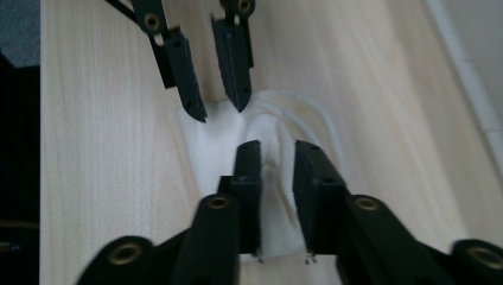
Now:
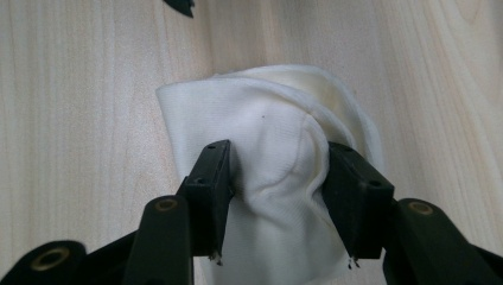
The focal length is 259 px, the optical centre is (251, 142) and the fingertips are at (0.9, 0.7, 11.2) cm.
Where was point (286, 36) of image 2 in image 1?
[266, 75]
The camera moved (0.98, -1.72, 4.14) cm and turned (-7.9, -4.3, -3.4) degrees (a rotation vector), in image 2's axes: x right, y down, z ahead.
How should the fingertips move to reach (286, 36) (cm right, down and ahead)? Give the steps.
Match in image 1: (266, 75)
Lens distortion: small
With the camera's turn undone = (266, 75) rotated by (7.9, 4.3, 3.4) degrees = (292, 36)
Shift in x = 292 − 286 = 6 px, too small to triangulate
Estimated depth ≈ 12.6 cm
Right of the camera = (x − centre x) × depth / focal length = (286 − 251) × 12.6 / 259 = 1.7 cm
Down from the camera = (y − centre y) × depth / focal length = (36 − 142) × 12.6 / 259 = -5.2 cm
From the fingertips = (right, down, depth) − fingertips = (1.7, -5.2, 12.6) − (0.9, 0.7, 11.2) = (0.8, -5.9, 1.4) cm
Between the fingers? no
